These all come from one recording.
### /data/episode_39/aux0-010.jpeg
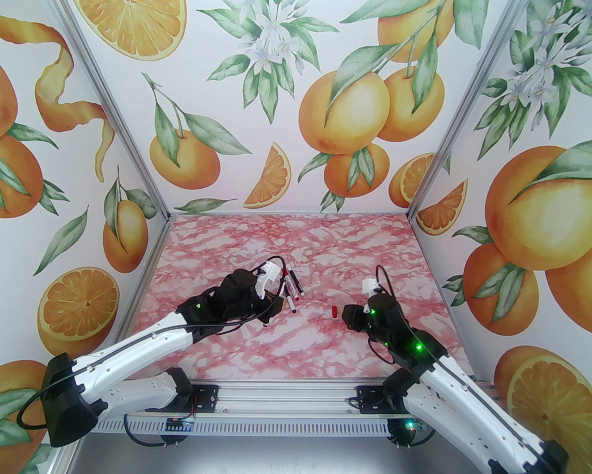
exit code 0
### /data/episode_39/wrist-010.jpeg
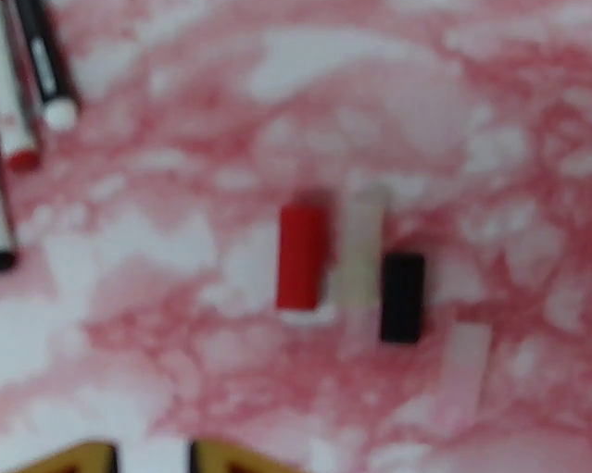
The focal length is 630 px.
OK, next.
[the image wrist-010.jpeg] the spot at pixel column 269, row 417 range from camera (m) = 0.228
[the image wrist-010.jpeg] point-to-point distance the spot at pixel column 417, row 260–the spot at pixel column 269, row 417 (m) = 0.080
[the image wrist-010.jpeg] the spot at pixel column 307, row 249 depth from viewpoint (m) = 0.220
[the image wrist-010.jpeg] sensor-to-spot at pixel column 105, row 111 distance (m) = 0.267
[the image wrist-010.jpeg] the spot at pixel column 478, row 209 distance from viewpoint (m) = 0.217
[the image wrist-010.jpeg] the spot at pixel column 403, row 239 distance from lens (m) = 0.224
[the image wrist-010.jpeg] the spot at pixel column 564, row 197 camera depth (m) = 0.208
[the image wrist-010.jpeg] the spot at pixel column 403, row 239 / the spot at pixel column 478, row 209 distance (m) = 0.030
